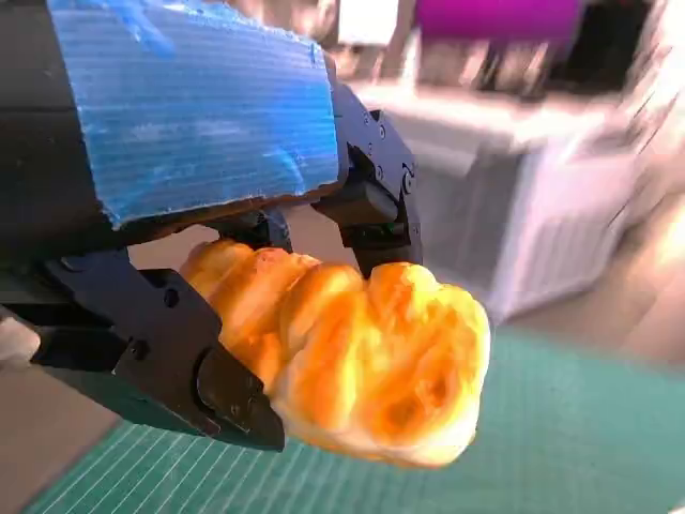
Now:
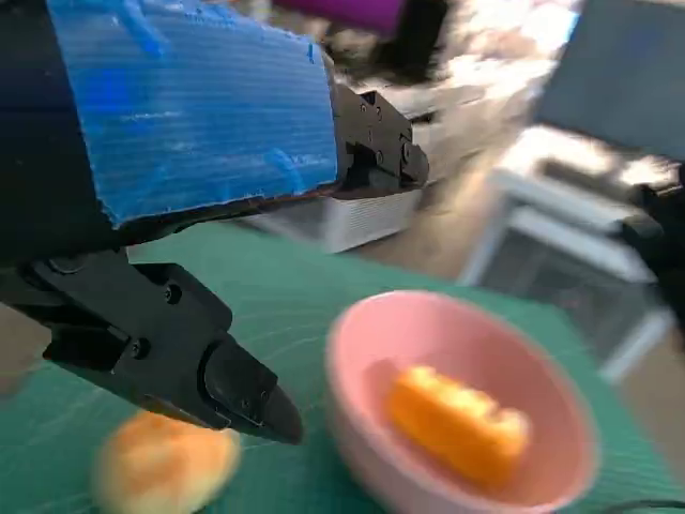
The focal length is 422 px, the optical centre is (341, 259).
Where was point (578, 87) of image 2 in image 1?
out of view
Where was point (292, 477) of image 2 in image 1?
out of view
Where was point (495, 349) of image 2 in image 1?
out of view
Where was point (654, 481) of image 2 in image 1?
out of view
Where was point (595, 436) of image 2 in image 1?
out of view
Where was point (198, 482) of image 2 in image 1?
out of view
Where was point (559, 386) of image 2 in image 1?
out of view
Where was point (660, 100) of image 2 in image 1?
out of view
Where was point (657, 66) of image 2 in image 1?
out of view
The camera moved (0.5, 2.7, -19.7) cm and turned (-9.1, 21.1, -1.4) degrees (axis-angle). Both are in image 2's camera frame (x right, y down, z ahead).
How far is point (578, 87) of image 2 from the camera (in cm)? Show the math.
In image 1: out of view, so can't triangulate
Depth by eye: about 113.0 cm
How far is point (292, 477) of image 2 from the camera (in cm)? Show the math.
In image 1: out of view, so can't triangulate
Depth by eye: about 30.6 cm
